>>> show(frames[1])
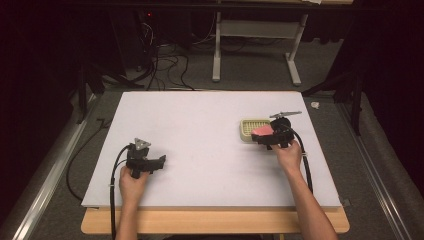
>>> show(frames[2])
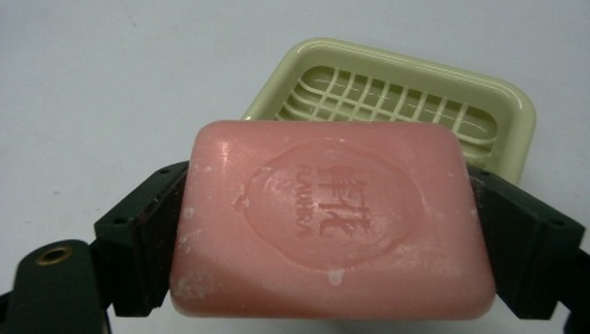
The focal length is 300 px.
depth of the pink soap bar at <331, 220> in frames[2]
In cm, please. 7.0 cm
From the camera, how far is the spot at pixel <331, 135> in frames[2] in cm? 8.0 cm
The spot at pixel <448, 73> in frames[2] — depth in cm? 14.3 cm
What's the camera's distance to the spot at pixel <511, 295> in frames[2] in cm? 6.8 cm
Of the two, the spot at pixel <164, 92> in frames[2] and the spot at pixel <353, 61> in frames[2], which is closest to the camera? the spot at pixel <353, 61> in frames[2]
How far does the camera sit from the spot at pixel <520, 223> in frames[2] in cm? 6.6 cm
